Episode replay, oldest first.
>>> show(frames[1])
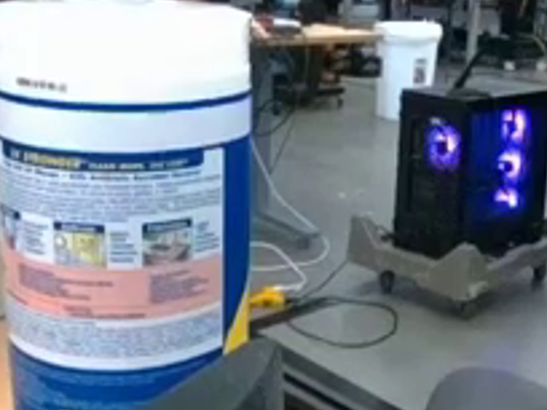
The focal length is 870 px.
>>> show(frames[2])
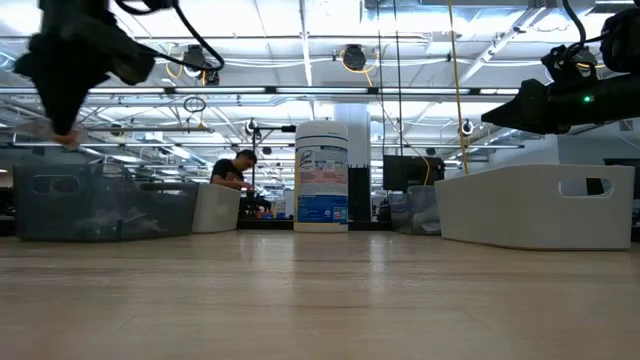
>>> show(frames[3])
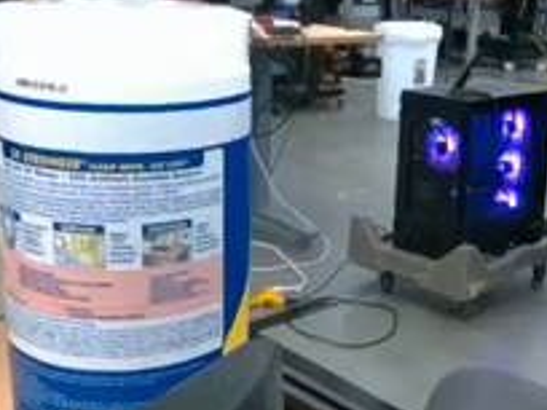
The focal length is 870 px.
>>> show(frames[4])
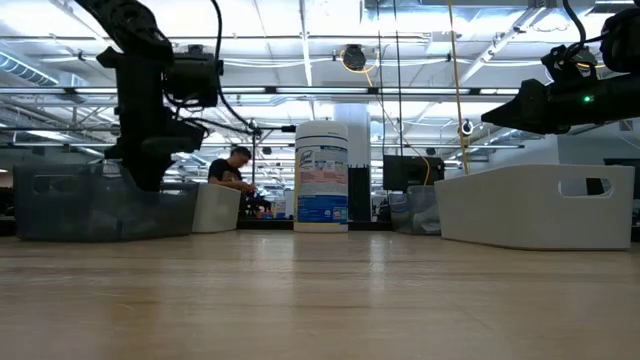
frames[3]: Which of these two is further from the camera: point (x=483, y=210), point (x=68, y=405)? Point (x=483, y=210), it's more distant.
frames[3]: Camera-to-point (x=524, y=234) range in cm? Estimated at 256.5 cm.
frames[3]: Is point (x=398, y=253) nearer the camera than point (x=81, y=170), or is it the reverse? Point (x=81, y=170), by the look of it.
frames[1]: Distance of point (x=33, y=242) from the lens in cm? The camera is 36.8 cm from point (x=33, y=242).
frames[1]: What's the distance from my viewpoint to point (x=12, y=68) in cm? Looks like 35.5 cm.
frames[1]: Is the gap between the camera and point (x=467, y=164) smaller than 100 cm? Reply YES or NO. NO
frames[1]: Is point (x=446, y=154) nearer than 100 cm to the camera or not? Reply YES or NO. NO
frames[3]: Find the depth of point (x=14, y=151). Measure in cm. Its depth is about 36.3 cm.
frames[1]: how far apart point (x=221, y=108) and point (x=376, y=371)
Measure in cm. Somewhere around 196.6 cm.
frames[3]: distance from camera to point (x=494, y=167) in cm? It's roughly 241.4 cm from the lens.
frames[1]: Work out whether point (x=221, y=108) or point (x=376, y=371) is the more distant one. Point (x=376, y=371) is farther.
